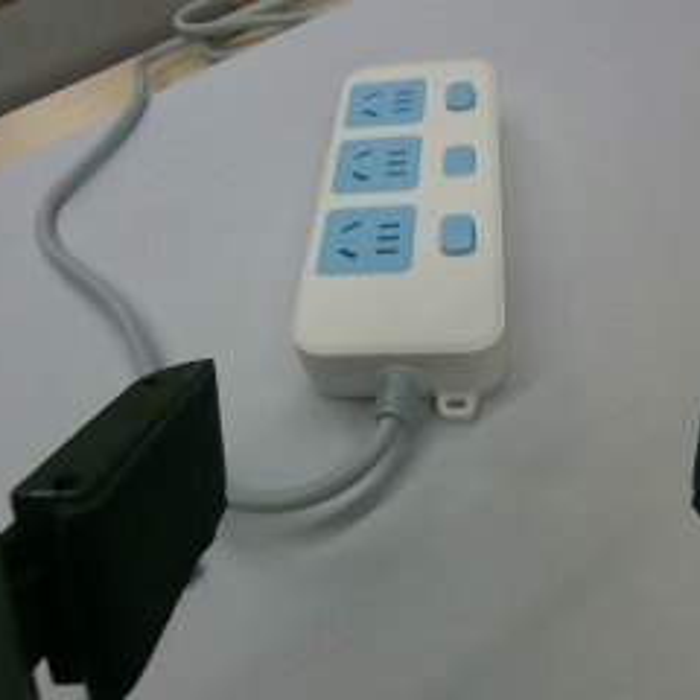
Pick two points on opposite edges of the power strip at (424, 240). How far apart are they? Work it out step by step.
Real size ≈ 6.8 cm
Opposite edges: (313, 240), (500, 240)
Apparent size = 500 − 313 = 187 px
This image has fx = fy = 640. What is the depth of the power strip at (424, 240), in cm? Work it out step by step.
Distance from the camera = focal length × real size / apparent size = 640 × 6.8 / 187 = 23.3 cm
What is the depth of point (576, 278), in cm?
24.9
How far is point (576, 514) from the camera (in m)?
0.20
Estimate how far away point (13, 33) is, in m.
1.91
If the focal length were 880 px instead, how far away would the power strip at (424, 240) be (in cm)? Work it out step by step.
Distance from the camera = focal length × real size / apparent size = 880 × 6.8 / 187 = 32.0 cm
